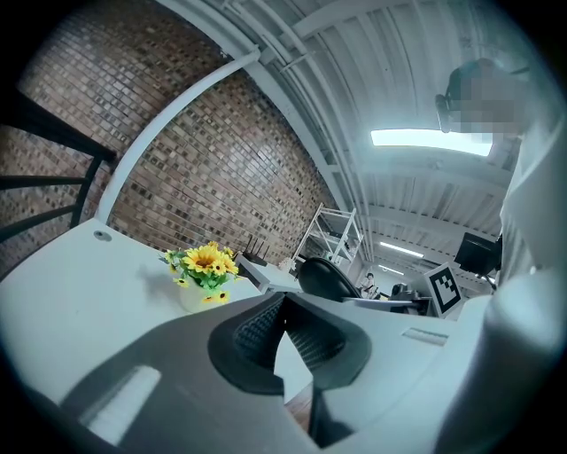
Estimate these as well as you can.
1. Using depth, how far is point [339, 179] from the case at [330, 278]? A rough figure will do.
approx. 2.7 metres
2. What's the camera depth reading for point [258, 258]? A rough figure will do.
approx. 1.3 metres
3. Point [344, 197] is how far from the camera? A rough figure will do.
approx. 2.8 metres
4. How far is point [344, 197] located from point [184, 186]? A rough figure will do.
approx. 2.9 metres
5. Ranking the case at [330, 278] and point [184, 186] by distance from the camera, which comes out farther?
point [184, 186]
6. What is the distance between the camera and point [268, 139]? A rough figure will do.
approx. 1.3 metres
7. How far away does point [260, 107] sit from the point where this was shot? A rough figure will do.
approx. 1.1 metres
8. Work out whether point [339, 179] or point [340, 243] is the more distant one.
point [339, 179]
